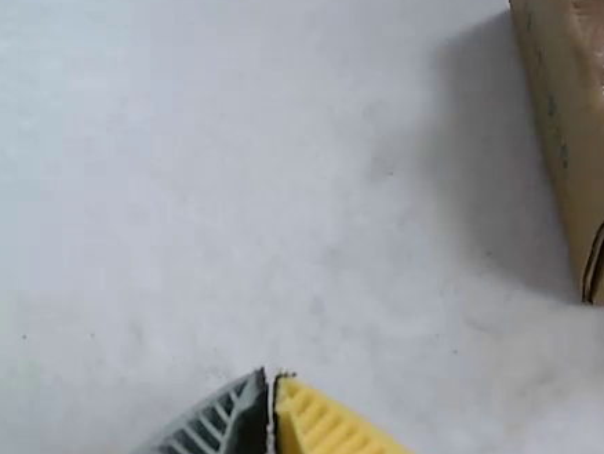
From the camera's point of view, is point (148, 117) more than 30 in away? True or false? false
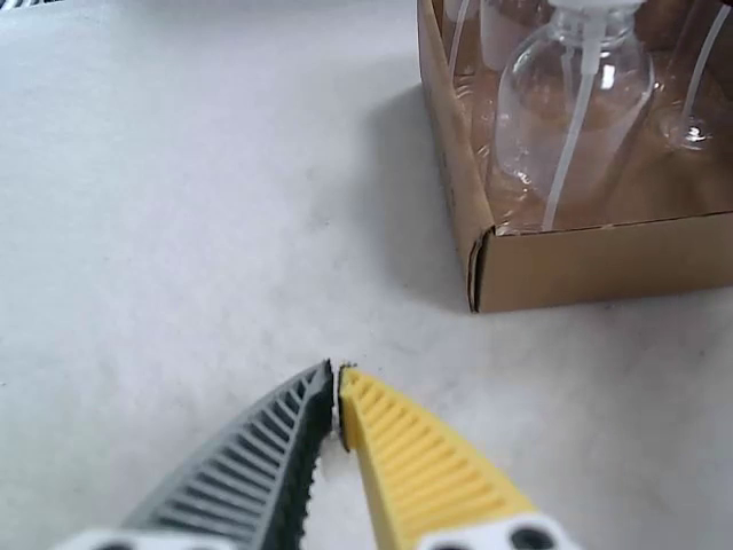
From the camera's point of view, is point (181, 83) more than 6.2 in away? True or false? true
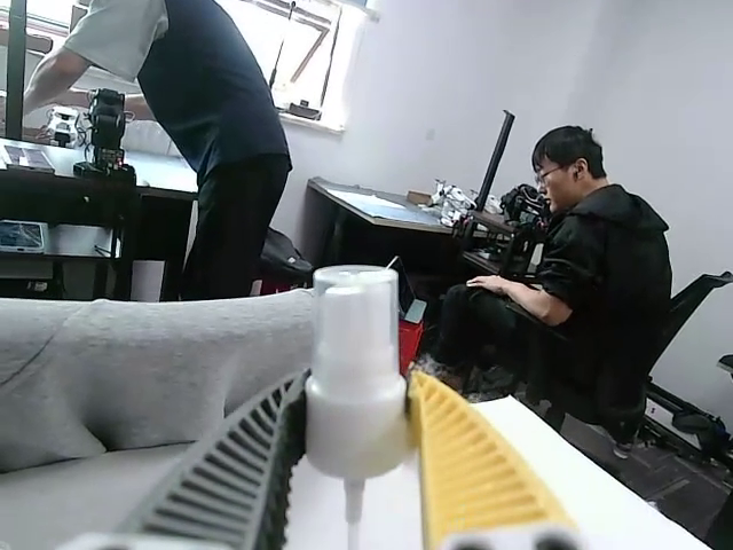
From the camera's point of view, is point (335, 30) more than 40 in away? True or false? true
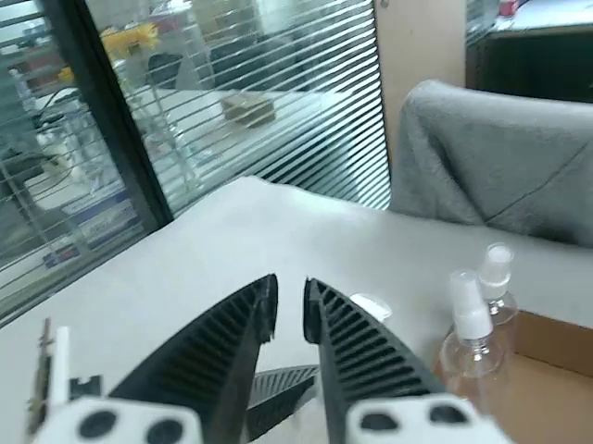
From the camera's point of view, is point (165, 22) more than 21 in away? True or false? true
